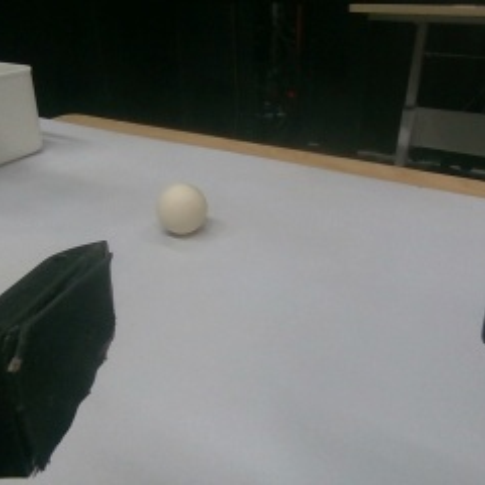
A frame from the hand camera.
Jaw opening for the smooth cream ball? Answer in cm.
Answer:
3.6
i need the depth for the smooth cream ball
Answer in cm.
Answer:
32.6
